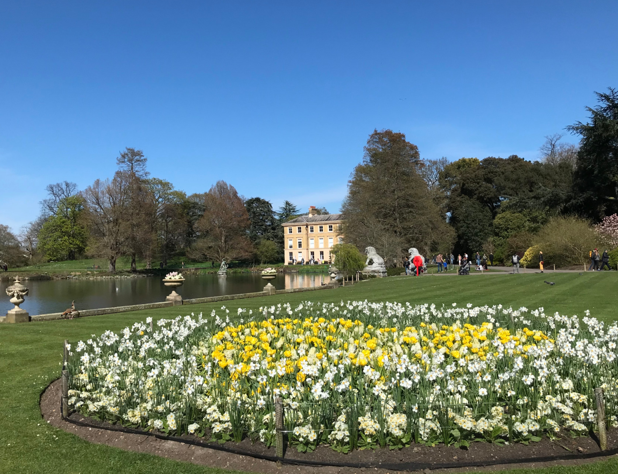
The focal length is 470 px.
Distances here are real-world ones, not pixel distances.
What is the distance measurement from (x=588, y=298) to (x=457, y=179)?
4911 centimetres

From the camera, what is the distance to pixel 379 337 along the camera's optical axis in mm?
6774

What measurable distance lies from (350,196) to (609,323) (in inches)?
1616

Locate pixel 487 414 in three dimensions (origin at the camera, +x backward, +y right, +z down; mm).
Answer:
(-4402, 1699, 1691)

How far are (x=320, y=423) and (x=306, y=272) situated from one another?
55147mm

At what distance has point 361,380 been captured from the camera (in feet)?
16.6

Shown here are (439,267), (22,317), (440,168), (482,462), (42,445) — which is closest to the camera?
(482,462)

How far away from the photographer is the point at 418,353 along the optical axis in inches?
222

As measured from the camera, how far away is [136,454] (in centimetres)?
451

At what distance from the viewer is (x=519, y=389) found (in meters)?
4.74

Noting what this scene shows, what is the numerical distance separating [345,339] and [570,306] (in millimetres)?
8205

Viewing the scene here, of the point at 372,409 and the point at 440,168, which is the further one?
the point at 440,168

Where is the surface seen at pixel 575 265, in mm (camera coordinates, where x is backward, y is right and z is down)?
(-31652, 18125, 1924)

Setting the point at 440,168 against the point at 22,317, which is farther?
the point at 440,168

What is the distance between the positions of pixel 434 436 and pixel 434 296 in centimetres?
1249

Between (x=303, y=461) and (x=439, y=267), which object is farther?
(x=439, y=267)

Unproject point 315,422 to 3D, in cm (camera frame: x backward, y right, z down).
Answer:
(-432, 6, 173)

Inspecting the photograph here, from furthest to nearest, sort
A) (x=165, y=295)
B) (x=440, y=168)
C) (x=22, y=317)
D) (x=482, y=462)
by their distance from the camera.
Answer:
(x=440, y=168)
(x=165, y=295)
(x=22, y=317)
(x=482, y=462)

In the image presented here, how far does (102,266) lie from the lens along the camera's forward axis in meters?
58.9

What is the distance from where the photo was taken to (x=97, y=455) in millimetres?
4536

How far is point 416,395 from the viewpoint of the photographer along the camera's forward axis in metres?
4.66

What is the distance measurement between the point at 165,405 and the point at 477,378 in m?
3.26

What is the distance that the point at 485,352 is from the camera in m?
5.87
